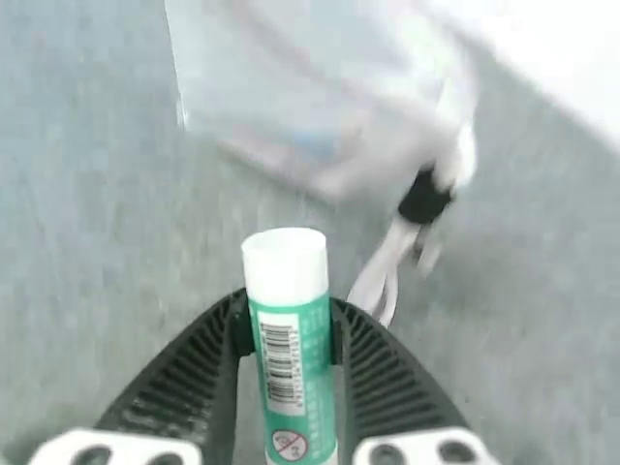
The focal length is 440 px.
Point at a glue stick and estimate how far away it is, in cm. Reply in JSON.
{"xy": [285, 259], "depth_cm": 11.0}
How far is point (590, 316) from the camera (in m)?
0.294
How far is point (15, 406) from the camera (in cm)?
23.8
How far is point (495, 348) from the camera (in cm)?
27.7
